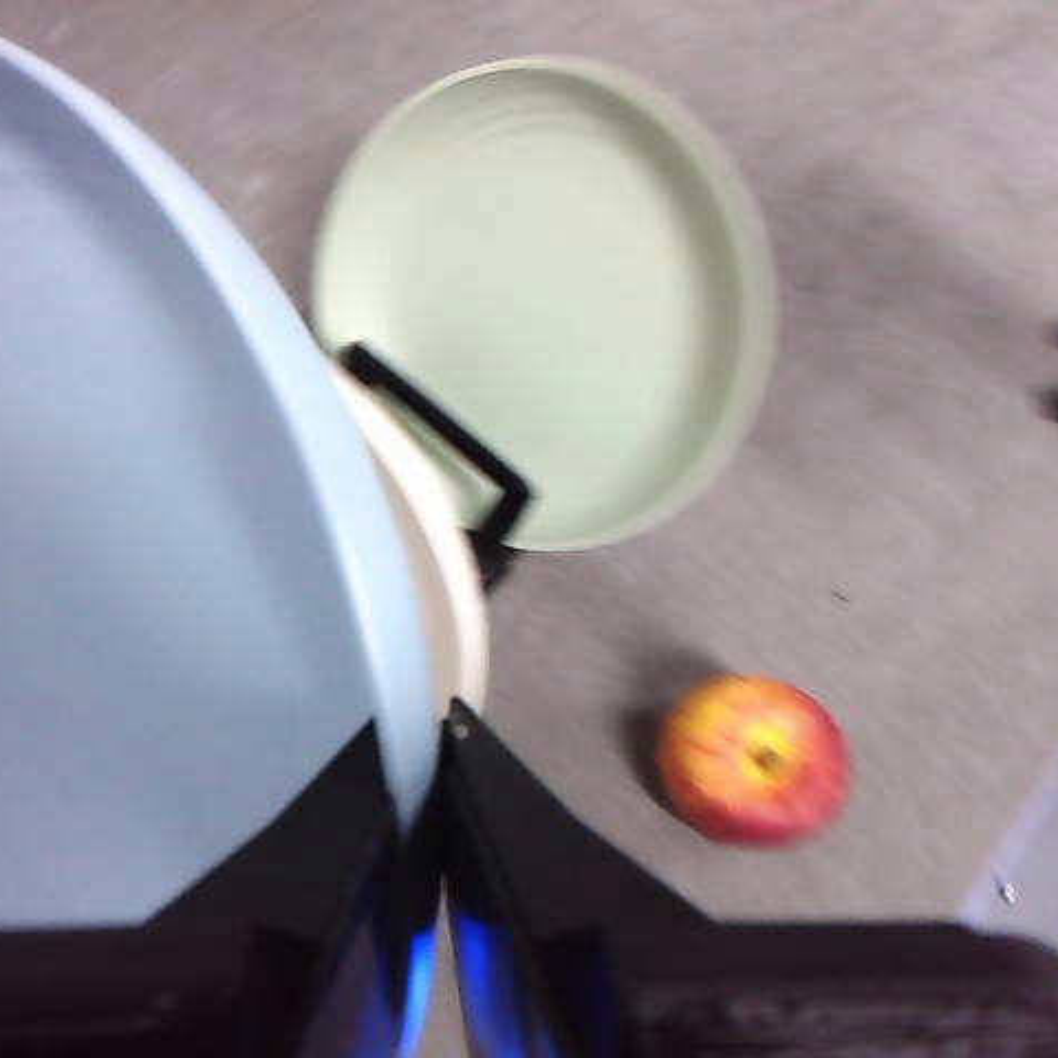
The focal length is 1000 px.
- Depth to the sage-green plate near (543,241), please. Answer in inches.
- 16.9 in
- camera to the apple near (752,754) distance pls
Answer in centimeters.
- 39.8 cm
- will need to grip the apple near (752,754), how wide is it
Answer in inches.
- 2.9 in
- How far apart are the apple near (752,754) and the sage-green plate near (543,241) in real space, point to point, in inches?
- 9.0 in
